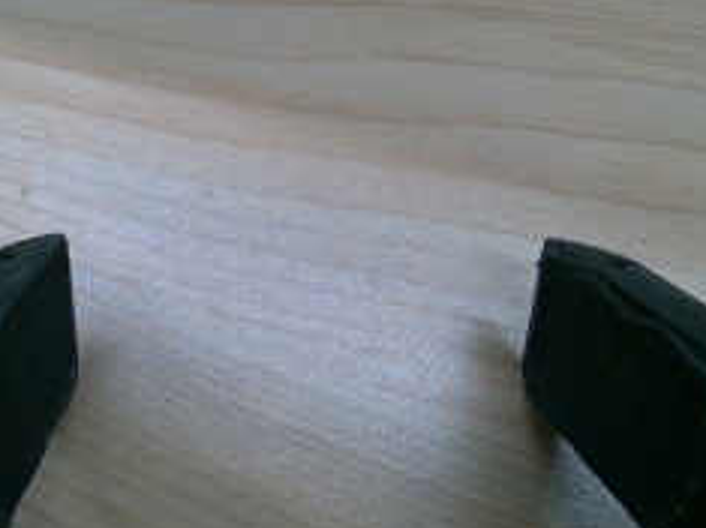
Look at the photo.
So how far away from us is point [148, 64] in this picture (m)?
0.13m
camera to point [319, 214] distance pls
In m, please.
0.12m
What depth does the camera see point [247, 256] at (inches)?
4in
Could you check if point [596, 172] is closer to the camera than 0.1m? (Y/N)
N
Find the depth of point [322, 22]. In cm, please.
14cm
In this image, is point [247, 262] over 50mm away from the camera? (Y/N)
Y
